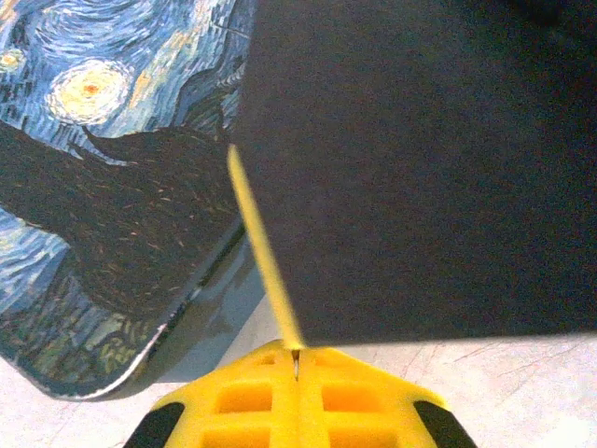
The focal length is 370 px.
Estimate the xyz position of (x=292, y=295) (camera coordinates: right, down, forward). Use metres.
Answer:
(0.000, 0.009, 0.046)

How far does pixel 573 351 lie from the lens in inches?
5.50

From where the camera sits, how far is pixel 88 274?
0.086 m

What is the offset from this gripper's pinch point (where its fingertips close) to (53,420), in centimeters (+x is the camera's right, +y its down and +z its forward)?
(-9.2, 3.9, 4.5)

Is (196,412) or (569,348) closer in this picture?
(196,412)

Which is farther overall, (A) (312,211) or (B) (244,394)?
(B) (244,394)

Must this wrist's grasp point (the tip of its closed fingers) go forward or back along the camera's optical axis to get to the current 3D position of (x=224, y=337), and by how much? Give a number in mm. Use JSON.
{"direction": "forward", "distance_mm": 54}

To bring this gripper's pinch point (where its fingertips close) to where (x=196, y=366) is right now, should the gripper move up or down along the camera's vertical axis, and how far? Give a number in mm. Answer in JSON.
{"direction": "down", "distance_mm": 20}

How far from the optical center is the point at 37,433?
0.136 metres

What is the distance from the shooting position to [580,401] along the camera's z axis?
0.438 ft

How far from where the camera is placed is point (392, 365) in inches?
5.52

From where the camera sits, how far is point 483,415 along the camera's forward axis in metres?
0.133

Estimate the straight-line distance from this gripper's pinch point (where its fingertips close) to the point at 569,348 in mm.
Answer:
117

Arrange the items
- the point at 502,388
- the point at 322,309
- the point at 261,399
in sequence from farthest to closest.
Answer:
the point at 502,388, the point at 261,399, the point at 322,309

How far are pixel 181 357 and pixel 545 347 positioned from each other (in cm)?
14.3

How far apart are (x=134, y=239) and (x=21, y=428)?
0.109m

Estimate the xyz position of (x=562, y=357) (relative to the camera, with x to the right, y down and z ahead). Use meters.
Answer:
(0.103, 0.051, 0.139)

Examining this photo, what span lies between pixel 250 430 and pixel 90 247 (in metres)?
0.058

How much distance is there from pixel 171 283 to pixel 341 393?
4.4 cm

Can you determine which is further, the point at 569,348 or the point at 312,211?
the point at 569,348

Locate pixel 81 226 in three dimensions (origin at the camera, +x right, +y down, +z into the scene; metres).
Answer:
(-0.052, 0.000, 0.090)

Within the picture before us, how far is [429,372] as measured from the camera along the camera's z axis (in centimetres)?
13.9

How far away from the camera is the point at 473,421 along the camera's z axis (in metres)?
0.132

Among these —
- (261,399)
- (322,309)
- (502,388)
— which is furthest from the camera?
(502,388)

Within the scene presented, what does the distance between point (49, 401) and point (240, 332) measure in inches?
3.05

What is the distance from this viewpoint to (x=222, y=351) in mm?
145

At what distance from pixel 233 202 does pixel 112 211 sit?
0.031m
